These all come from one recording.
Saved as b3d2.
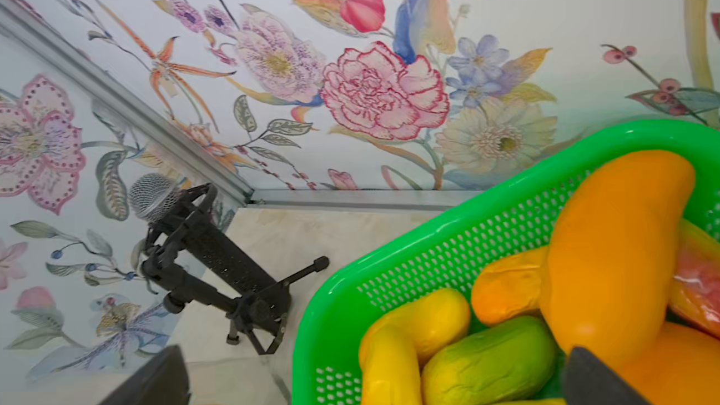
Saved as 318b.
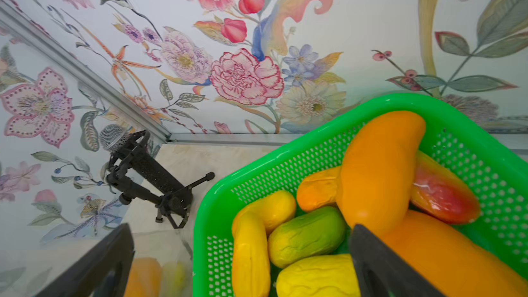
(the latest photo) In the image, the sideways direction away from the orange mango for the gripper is left.
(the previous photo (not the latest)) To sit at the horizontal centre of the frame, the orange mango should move left.
